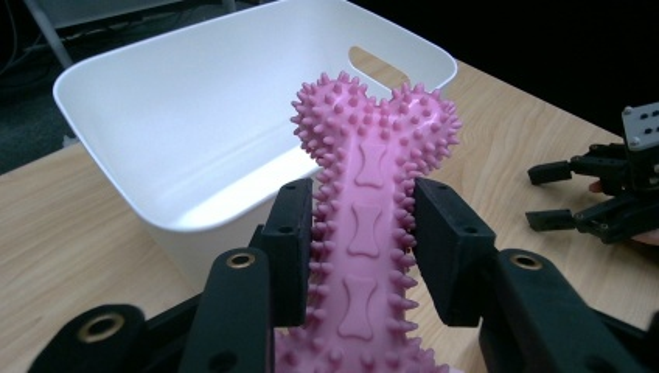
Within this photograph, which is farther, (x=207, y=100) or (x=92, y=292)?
(x=207, y=100)

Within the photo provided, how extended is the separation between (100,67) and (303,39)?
0.634 feet

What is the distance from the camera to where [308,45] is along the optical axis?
361mm

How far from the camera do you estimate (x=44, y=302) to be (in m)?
0.269

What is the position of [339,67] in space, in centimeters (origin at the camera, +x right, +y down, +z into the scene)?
(1.3, -13.0, 37.0)

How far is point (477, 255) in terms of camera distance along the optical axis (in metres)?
0.073

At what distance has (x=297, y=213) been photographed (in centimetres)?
8.2

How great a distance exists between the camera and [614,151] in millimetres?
335

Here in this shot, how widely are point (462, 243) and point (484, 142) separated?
0.408 metres

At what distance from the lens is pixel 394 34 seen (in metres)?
0.303

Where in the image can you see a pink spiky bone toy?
(372, 226)

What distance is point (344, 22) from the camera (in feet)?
1.091

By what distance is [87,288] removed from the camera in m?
0.278

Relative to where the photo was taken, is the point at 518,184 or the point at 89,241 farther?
the point at 518,184

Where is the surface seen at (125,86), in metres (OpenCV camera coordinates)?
(-0.158, -0.078, 0.260)

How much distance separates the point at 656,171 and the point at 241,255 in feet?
1.170

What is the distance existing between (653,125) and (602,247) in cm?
13.7

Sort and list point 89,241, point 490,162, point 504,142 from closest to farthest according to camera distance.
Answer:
point 89,241 < point 490,162 < point 504,142
